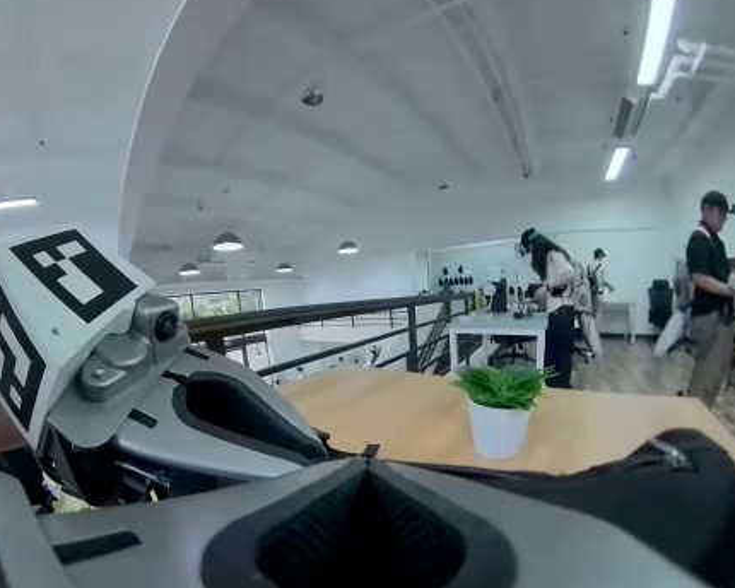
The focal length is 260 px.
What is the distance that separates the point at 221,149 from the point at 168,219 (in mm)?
2209

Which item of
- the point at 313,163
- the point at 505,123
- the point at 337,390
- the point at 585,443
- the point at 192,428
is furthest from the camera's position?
the point at 313,163

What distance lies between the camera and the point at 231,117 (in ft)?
9.55

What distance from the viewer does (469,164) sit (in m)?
4.64

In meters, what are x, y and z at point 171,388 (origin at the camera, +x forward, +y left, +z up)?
(0.110, 0.103, -0.046)

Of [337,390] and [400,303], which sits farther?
[400,303]

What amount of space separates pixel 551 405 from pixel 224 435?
0.64 metres

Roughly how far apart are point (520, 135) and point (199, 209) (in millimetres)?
5811

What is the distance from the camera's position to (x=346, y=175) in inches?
190.95

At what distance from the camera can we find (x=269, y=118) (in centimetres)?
313.1

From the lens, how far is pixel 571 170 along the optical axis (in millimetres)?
4185

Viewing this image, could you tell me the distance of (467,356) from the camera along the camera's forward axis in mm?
2962

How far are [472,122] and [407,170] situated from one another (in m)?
1.61

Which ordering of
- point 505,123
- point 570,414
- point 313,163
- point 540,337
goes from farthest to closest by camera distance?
point 313,163
point 505,123
point 540,337
point 570,414

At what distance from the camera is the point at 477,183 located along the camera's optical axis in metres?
5.27

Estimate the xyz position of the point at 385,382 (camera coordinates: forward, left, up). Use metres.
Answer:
(0.790, -0.058, -0.280)

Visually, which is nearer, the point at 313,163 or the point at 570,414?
the point at 570,414

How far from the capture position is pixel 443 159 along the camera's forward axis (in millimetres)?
4488

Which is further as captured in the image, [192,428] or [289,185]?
[289,185]

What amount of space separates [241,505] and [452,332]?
218.3 cm

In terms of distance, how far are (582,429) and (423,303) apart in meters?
1.60

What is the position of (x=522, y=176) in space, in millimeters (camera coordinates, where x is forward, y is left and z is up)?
(4896, -3218, 2562)

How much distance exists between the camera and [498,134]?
3.65 m
